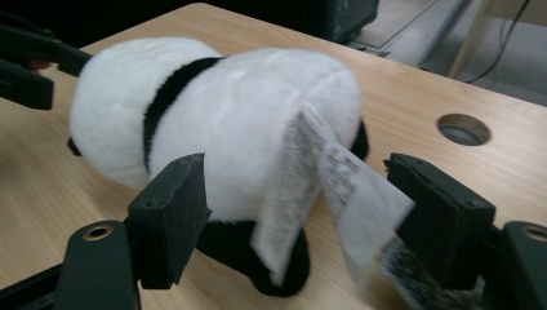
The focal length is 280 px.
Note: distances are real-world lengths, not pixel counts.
As the crow flies, the point at <363, 18> to the point at <23, 150> is 176.2 centimetres.
The vector from the point at <421, 36> to the point at <63, 105> has a length of 191.9 centimetres.
The camera is separated from the point at <363, 18> by 165.3 centimetres.
The Euclidean distance from the point at <98, 176> to the point at <168, 203> measures 25.2 centimetres.
From where the picture was taken, the point at <421, 36> is about 171.7 centimetres away.
